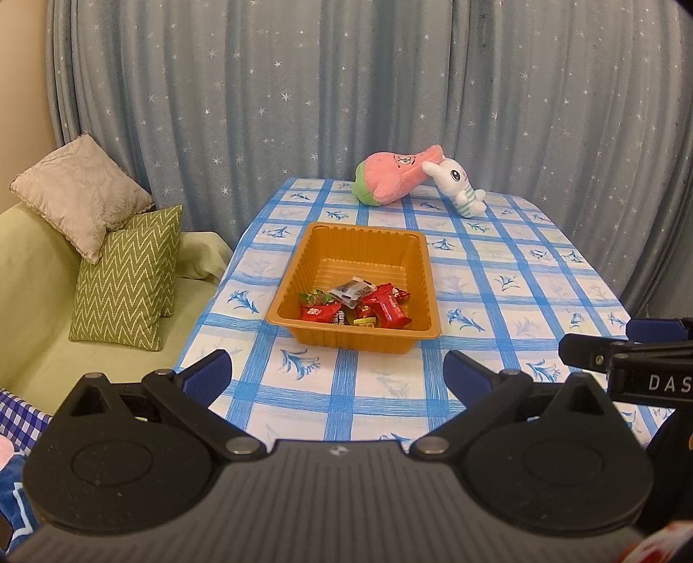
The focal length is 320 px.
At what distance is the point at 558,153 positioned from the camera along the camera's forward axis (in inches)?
34.25

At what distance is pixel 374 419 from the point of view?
34.1cm

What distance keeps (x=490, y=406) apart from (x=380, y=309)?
0.369 m

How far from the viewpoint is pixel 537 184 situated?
96.6 centimetres

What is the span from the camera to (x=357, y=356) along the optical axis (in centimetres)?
41.8

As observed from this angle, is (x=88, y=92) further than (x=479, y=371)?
Yes

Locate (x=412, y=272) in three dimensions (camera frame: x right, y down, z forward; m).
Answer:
(0.127, -0.002, 0.536)

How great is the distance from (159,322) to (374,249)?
677 millimetres

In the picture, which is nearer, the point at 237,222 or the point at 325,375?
the point at 325,375

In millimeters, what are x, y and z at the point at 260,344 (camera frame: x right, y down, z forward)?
(-106, 97, 429)

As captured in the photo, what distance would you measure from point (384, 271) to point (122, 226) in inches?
36.16

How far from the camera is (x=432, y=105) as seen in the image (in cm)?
81.6

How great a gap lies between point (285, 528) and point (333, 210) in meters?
0.773

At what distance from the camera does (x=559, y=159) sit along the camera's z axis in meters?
0.879

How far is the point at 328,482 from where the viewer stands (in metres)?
0.050

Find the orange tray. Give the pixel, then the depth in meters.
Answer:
[303,264], 0.508 meters

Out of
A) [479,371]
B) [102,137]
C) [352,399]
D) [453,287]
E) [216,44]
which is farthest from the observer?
[102,137]

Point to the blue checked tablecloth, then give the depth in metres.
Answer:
(498, 277), 0.568 metres

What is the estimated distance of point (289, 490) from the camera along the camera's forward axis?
48 mm
